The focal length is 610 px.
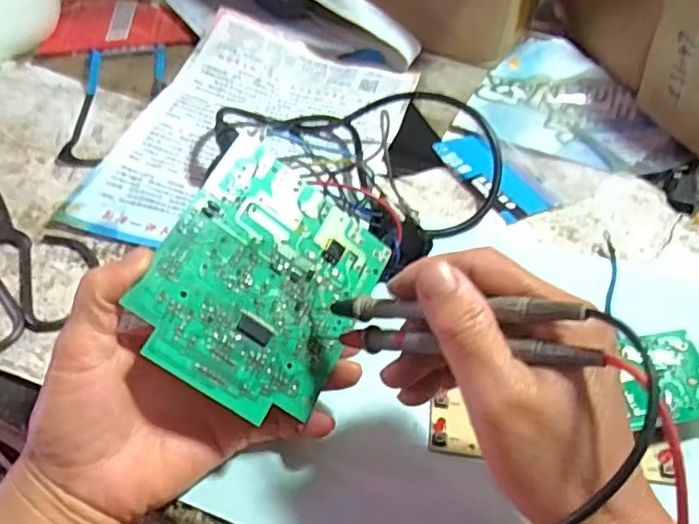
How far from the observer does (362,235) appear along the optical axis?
343 millimetres

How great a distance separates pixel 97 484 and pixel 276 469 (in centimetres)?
8.6

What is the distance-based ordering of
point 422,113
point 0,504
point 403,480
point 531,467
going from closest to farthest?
point 531,467, point 0,504, point 403,480, point 422,113

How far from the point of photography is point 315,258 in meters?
0.326

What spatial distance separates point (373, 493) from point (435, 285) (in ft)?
0.425

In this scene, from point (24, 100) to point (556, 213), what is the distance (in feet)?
1.555

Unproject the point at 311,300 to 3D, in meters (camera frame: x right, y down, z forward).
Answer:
(-0.020, 0.020, 0.319)

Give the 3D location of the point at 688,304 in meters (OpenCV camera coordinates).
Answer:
(0.213, 0.027, 0.380)

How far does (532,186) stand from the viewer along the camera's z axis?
1.531ft

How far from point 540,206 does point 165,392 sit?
0.299 meters

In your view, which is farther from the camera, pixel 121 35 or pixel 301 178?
pixel 121 35

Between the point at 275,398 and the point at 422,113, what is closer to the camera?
the point at 275,398

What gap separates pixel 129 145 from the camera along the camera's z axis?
19.33 inches

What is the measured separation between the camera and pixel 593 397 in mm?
213

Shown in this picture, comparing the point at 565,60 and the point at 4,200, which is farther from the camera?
the point at 565,60

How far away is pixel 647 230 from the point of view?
16.87 inches

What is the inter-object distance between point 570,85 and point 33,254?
18.26 inches

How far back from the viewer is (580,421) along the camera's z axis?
20.9 cm

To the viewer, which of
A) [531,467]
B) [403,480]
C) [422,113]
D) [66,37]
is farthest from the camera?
[66,37]

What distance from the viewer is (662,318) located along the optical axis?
376mm

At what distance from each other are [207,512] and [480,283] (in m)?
0.178

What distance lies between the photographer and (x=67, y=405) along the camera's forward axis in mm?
265

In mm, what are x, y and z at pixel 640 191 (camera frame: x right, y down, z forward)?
(218, -53, 454)
